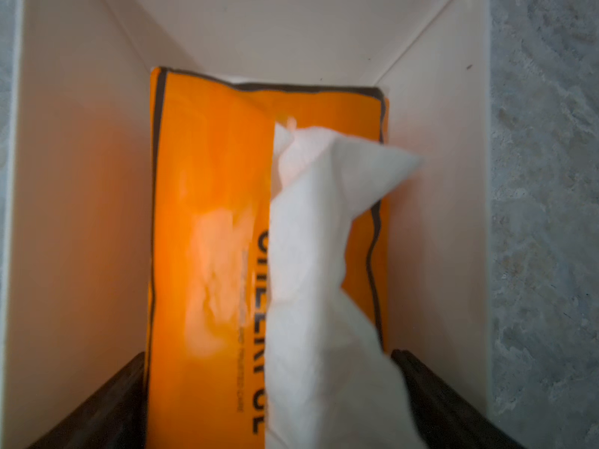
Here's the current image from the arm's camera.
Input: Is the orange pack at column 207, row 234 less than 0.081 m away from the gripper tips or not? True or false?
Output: true
